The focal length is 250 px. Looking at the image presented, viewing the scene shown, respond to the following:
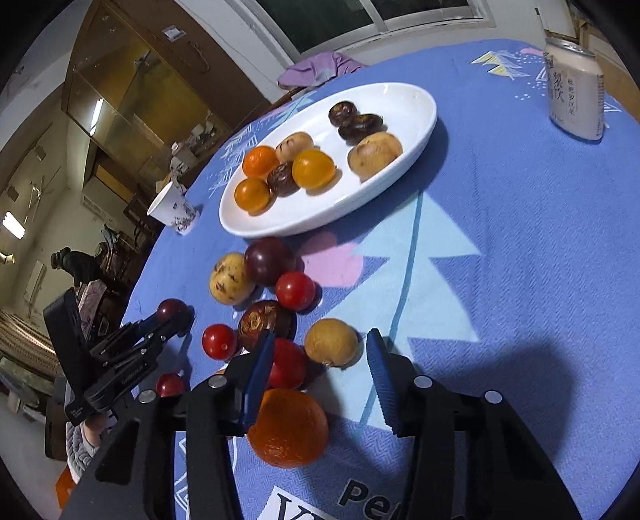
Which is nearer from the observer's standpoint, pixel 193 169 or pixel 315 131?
pixel 315 131

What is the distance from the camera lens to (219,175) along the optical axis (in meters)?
0.47

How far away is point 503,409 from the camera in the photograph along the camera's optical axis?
0.167 feet

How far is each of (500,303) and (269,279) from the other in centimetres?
14.7

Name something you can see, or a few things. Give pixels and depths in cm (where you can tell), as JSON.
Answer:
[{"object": "can", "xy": [574, 100]}, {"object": "small brown fruit", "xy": [331, 342], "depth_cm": 12.3}]

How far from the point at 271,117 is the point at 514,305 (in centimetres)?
58.7

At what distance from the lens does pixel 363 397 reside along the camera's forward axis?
0.390 ft

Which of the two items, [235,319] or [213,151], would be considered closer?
[235,319]

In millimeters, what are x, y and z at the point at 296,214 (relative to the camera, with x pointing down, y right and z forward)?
(-53, -23, 217)

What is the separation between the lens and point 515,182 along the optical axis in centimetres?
12.6

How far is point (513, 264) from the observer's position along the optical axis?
0.352 ft

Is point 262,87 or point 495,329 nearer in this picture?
point 495,329

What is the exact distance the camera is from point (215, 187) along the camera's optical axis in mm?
440

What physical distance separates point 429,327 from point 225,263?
6.12 inches

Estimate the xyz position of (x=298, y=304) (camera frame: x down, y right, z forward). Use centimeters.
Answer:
(2.1, -1.5, 15.7)

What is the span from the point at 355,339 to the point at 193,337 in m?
0.18

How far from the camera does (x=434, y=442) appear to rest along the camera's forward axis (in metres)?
0.05

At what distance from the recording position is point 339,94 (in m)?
0.28
